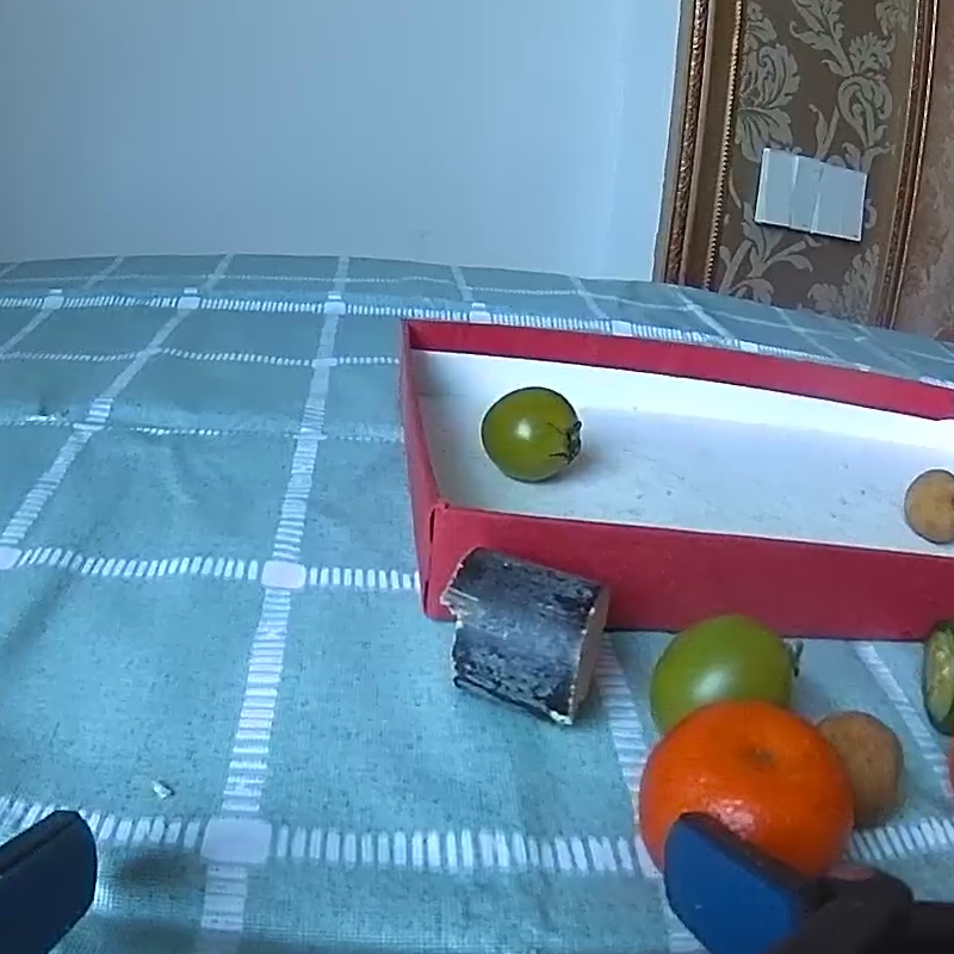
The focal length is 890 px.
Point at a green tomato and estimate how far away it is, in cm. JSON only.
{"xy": [530, 432], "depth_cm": 30.3}
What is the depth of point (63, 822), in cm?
12.7
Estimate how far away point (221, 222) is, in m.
0.826
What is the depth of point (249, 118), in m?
0.775
